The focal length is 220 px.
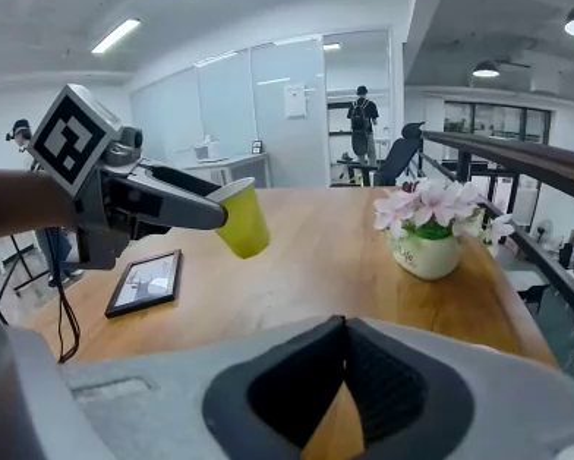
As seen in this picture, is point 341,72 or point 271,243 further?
point 341,72

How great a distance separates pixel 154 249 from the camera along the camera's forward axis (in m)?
0.654

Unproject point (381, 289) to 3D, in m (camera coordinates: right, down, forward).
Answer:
(0.158, 0.106, 0.352)

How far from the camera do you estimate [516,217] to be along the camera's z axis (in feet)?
13.076

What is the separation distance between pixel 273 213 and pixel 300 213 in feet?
0.326

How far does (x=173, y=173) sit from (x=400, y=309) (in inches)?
14.44

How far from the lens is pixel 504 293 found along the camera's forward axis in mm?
251

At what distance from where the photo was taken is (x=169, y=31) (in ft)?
10.105

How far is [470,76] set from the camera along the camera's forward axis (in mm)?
3062

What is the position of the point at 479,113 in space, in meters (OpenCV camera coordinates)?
(4.608, -2.868, 3.650)

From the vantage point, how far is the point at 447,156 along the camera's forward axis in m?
4.281

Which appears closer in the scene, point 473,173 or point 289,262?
point 289,262

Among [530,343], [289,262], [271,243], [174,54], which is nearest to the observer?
[530,343]

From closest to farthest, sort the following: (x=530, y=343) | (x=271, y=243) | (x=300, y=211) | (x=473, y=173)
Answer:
(x=530, y=343), (x=271, y=243), (x=300, y=211), (x=473, y=173)

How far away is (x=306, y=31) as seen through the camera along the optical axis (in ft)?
7.736

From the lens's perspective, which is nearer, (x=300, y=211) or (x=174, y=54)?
(x=300, y=211)

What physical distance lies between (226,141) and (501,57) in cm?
578.5

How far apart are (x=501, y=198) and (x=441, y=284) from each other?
665.5 cm

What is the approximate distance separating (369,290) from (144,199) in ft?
1.119

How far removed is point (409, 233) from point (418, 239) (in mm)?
18

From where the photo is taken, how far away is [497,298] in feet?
0.821

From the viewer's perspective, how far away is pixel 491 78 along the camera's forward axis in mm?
2798

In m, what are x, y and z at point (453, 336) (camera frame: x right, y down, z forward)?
(0.214, 0.152, 0.231)
